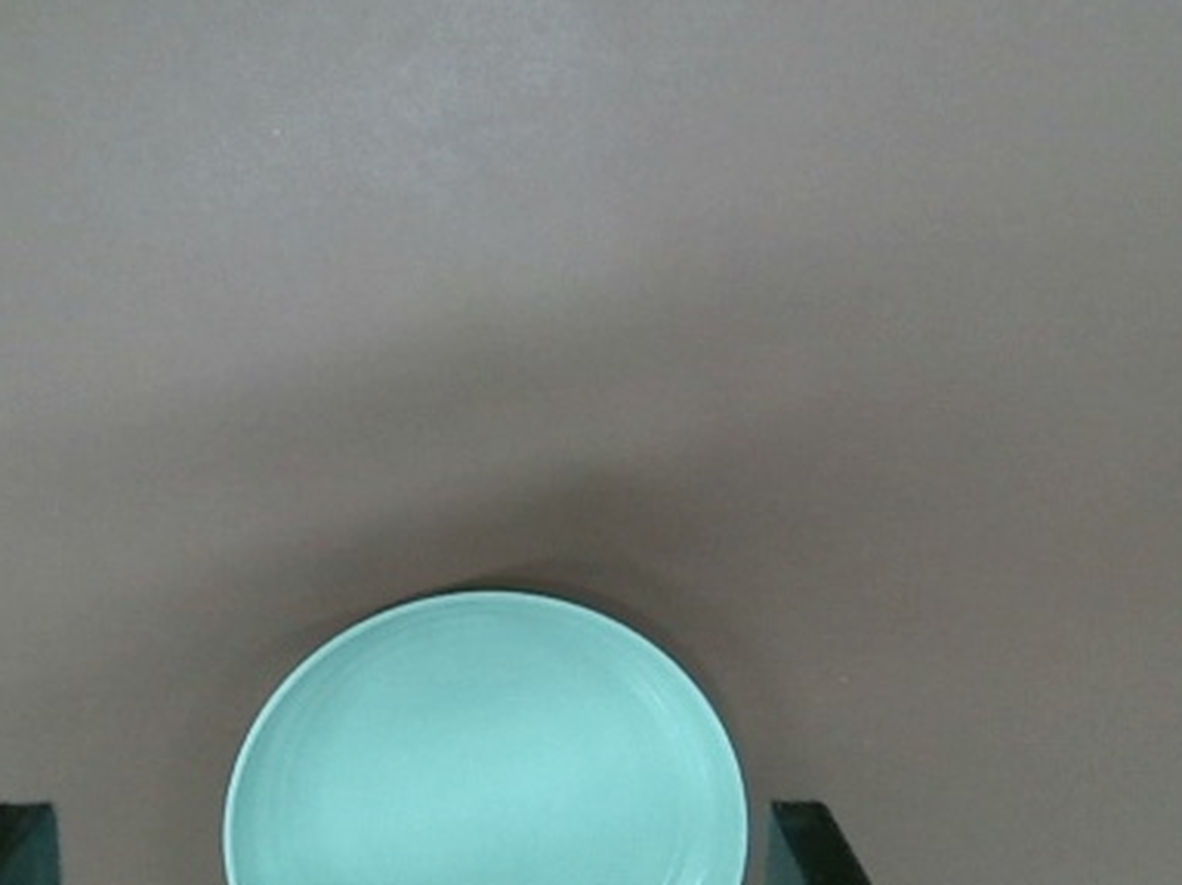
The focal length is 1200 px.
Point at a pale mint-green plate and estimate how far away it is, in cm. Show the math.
Location: (486, 840)
Opposite edges: (226, 834), (745, 834)
Size in pixels = 745 - 226 = 519 px
True size ≈ 19.6 cm
Distance from the camera = focal length × true size / size in pixels = 1200 × 19.6 / 519 = 45.3 cm
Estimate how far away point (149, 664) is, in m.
0.462
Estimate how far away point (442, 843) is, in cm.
47.1
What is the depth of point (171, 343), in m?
0.445
